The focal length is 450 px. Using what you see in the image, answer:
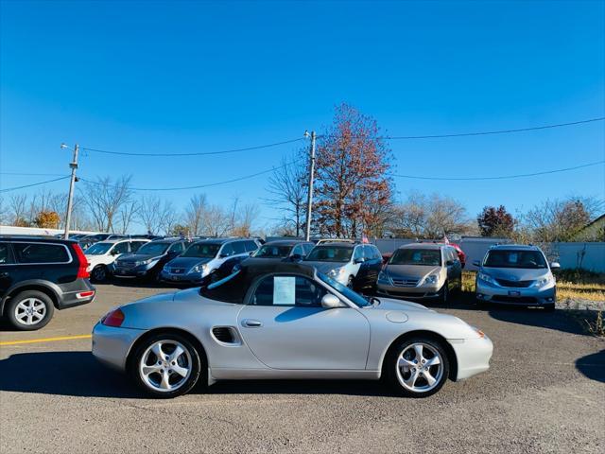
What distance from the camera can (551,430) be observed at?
3982mm

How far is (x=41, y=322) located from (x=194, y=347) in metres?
4.99

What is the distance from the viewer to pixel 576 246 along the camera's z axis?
2480 centimetres

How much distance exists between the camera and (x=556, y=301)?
41.9ft

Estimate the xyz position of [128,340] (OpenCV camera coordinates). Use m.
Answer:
(-1.78, 1.17, 4.56)

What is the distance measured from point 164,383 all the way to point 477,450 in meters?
2.97

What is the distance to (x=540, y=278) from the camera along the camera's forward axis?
11000mm

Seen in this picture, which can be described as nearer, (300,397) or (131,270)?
(300,397)

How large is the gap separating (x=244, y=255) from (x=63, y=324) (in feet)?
29.4

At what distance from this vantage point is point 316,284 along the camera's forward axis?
4.86m

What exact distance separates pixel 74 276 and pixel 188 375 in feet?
16.6

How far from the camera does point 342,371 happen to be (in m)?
4.60

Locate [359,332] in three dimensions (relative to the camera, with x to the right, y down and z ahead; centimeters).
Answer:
(59, 109, 460)

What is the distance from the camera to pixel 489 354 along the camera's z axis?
15.9ft

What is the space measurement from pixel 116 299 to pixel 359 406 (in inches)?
375

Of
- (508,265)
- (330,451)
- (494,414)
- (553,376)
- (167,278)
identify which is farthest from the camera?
(167,278)

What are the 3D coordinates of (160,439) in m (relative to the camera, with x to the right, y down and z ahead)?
(-1.18, 1.75, 3.68)

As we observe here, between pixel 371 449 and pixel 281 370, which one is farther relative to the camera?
pixel 281 370

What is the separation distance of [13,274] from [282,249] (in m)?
9.60

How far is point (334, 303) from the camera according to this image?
4.71m

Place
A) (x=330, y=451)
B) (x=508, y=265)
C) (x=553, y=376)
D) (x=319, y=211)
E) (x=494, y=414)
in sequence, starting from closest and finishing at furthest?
(x=330, y=451) → (x=494, y=414) → (x=553, y=376) → (x=508, y=265) → (x=319, y=211)

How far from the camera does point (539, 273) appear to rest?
36.7 feet

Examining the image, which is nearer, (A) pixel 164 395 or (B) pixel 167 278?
(A) pixel 164 395
